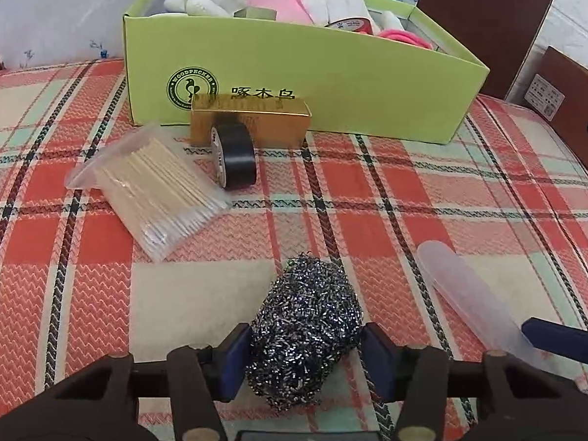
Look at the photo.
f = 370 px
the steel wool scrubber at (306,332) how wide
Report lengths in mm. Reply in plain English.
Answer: To fit around the steel wool scrubber at (306,332), the fingers should spread 38mm.
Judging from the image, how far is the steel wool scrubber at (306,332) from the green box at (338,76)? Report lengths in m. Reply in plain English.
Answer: The steel wool scrubber at (306,332) and the green box at (338,76) are 0.186m apart.
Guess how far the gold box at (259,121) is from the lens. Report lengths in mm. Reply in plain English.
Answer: The distance from the camera to the gold box at (259,121) is 234mm.
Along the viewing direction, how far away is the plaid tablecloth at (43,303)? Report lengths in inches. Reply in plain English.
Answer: Looking through the camera, the plaid tablecloth at (43,303) is about 5.8in away.
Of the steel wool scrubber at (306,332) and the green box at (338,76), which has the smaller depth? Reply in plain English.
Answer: Weighing the steel wool scrubber at (306,332) against the green box at (338,76) for camera distance, the nearer is the steel wool scrubber.
